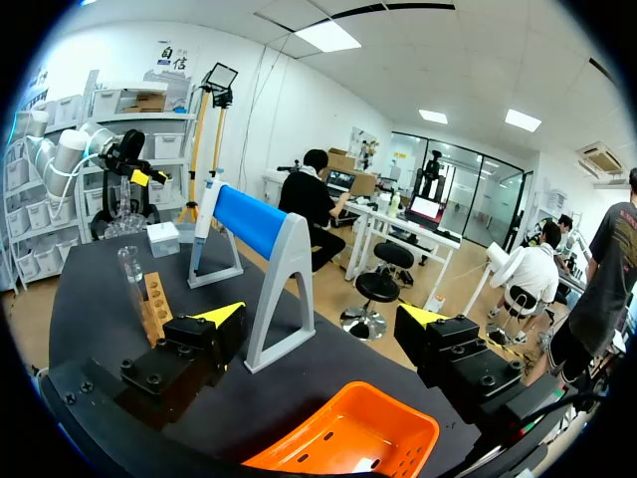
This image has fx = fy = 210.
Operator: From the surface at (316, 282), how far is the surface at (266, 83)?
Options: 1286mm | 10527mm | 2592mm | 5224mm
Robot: 2592mm
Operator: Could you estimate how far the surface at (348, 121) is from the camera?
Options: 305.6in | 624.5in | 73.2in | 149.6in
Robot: 149.6in
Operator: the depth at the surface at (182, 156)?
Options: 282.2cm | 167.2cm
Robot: 167.2cm
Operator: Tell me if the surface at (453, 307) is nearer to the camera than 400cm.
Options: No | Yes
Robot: Yes
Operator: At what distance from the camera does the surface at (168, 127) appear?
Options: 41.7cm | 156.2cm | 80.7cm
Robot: 156.2cm
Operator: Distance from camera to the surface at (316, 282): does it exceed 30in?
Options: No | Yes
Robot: Yes
